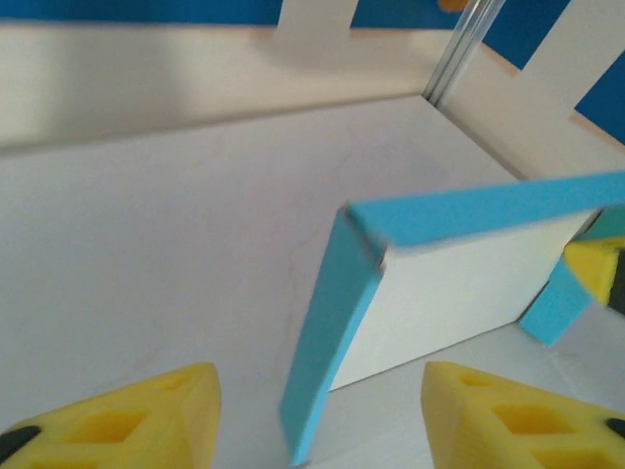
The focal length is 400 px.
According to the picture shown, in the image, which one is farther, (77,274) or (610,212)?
(77,274)

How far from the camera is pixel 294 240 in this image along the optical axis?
0.462m

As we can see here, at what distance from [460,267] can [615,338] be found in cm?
43.9

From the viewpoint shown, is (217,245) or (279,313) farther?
(217,245)

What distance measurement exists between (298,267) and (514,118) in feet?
1.733

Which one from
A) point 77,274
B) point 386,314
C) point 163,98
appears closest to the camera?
point 386,314

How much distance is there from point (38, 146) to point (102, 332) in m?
0.262

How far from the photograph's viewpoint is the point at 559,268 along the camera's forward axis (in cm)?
26.4

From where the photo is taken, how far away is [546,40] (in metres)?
0.639

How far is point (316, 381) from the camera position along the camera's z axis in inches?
6.37

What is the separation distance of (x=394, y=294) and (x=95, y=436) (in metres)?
0.152

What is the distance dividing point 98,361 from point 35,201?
19.2 centimetres

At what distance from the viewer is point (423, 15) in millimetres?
653

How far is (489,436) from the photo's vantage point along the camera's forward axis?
0.197 feet

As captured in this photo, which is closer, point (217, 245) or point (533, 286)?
point (533, 286)

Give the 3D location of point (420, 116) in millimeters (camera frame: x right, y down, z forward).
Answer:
(202, -219, 741)

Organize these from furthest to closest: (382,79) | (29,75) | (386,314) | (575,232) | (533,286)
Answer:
(382,79)
(29,75)
(533,286)
(575,232)
(386,314)

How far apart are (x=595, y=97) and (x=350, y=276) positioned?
0.674 meters

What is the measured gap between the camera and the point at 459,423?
2.79 inches

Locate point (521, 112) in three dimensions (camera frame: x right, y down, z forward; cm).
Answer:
(37.0, -21.6, 70.0)

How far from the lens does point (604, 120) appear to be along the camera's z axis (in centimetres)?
60.4

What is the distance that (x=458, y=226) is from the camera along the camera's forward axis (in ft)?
0.429

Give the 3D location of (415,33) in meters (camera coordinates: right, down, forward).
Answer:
(0.177, -0.343, 0.675)
